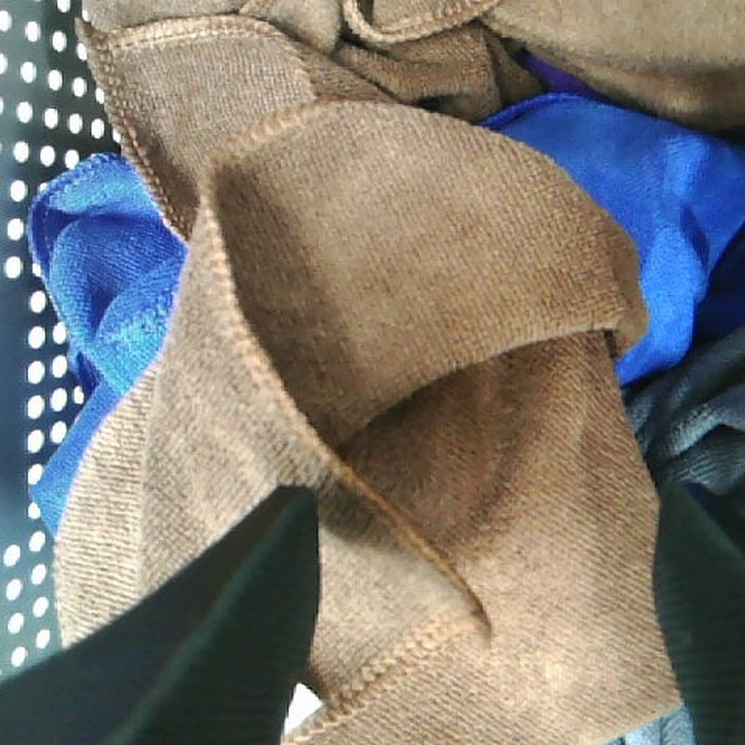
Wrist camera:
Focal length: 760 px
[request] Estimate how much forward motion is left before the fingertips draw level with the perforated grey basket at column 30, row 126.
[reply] 10.9 centimeters ahead.
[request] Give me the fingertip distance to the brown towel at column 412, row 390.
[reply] It's 3.4 centimeters.
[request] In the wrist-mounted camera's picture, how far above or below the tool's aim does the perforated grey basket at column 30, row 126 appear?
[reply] Move 5.2 centimeters up.
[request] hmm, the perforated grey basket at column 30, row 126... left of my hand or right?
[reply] It's left for the perforated grey basket at column 30, row 126.
